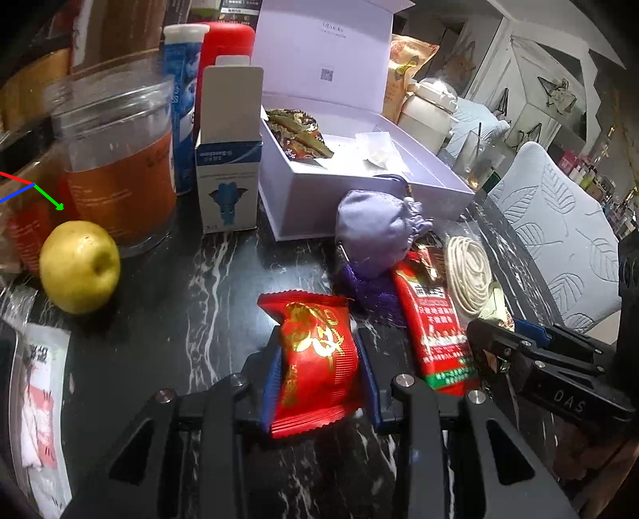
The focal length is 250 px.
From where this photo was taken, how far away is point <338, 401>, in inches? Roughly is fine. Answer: 4 inches
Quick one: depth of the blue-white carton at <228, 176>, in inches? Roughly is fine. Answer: 5 inches
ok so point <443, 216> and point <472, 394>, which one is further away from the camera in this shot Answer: point <443, 216>
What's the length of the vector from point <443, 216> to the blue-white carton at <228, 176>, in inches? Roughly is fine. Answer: 9 inches
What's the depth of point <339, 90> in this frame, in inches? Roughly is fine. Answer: 11 inches
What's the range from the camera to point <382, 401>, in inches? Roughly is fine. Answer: 3 inches
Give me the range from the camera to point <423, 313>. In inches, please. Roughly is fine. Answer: 6 inches
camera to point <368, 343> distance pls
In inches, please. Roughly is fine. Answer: 4 inches
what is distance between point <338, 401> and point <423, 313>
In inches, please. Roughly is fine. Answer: 4 inches
